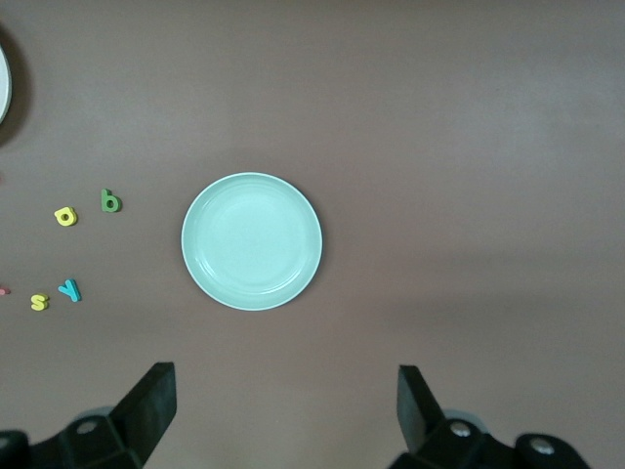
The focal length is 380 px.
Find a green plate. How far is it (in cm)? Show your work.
Location: (251, 241)
Endpoints: (202, 191), (302, 291)
Size in pixels = sqrt((302 - 202)^2 + (291 - 191)^2) = 141 px
True size ≈ 20.0 cm
Distance from the camera = focal length * true size / size in pixels = 380 * 20.0 / 141 = 53.9 cm
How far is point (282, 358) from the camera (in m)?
0.590
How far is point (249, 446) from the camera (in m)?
0.616
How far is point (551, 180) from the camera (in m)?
0.547
